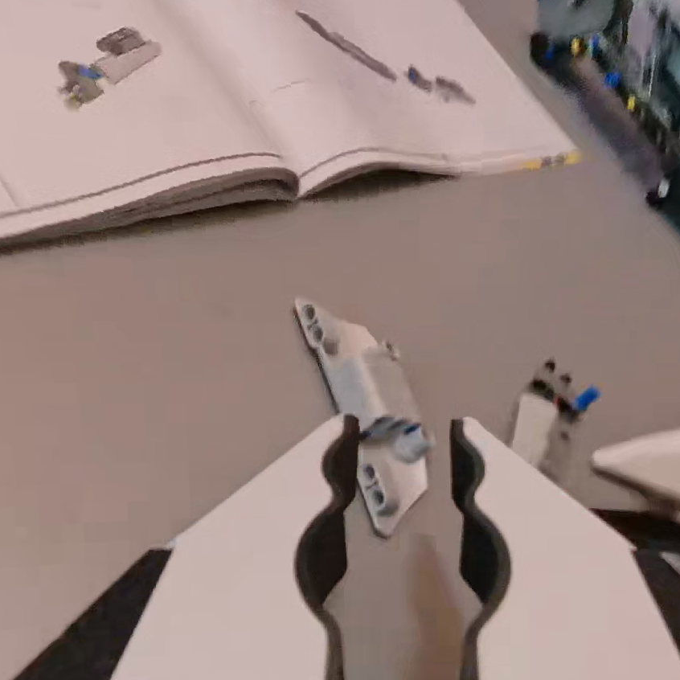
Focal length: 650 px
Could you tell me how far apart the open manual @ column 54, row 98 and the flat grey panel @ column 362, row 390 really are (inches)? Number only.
4.9
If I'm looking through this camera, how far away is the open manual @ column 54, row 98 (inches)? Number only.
8.7
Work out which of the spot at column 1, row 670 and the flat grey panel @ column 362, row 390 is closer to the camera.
spot at column 1, row 670
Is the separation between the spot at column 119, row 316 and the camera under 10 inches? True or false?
True.
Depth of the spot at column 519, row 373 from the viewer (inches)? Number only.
9.6
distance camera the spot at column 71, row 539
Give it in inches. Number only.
5.8
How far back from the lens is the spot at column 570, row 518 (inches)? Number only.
3.8
